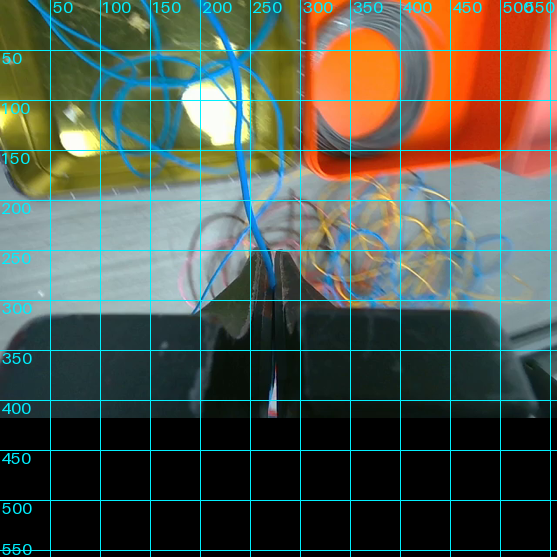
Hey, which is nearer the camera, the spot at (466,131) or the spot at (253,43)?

the spot at (253,43)

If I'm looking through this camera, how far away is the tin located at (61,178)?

8.7 inches

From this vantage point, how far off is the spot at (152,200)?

10.3 inches

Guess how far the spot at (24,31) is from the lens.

7.9 inches

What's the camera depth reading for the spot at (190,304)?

12.1 inches

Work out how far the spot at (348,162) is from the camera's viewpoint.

11.1 inches

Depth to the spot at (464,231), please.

15.1 inches

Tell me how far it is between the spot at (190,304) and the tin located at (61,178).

5.9 inches

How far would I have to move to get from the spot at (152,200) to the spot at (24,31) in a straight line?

5.0 inches

